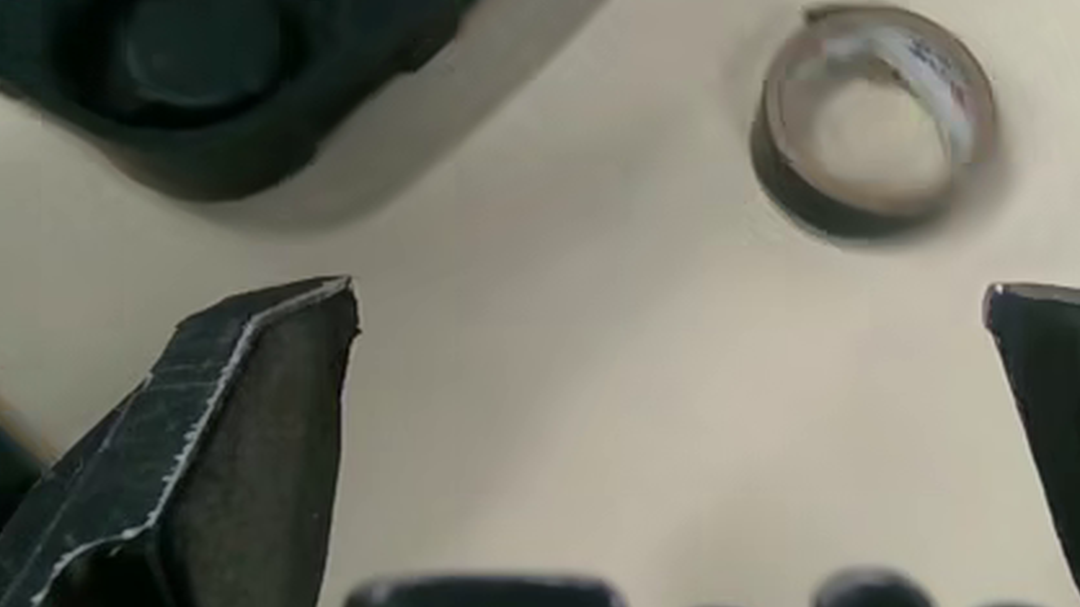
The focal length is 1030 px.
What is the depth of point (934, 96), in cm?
23.2
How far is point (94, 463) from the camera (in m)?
0.063
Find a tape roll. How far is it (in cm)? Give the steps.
Location: (846, 47)
Opposite edges: (801, 223), (941, 27)
Span in the image = √((941 - 801)² + (223 - 27)²) = 241 px
True span ≈ 5.5 cm
Depth = focal length · true span / span in the image = 1030 · 5.5 / 241 = 23.5 cm
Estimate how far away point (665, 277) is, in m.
0.219
